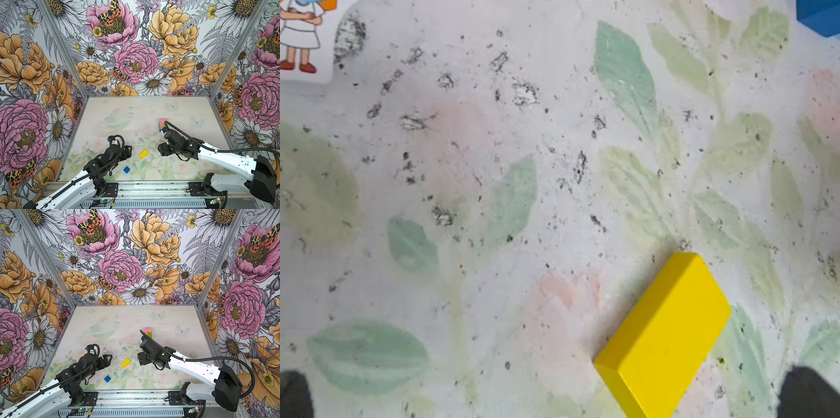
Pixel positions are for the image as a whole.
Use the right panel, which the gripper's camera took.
[request] Give the depth of the surface at (725, 399) relative to the camera. I need it in millimeters. Number only.
[reply] 259
[request] How far away from the viewer does the surface at (671, 45) sit in millimeters? Number only.
[reply] 257
[request] Compute the depth of the surface at (635, 374) in camera coordinates. I need it in millimeters. Number only.
[reply] 213
[request] Work out which of the surface at (678, 313) and the surface at (457, 280) is closer to the camera.
[reply] surface at (457, 280)
[request] I want to know how far the surface at (547, 273) is from the camera. I need it in millimeters. Number only.
[reply] 211
[request] What's the distance to the surface at (759, 85) from the camera position in millimeters? Number only.
[reply] 293
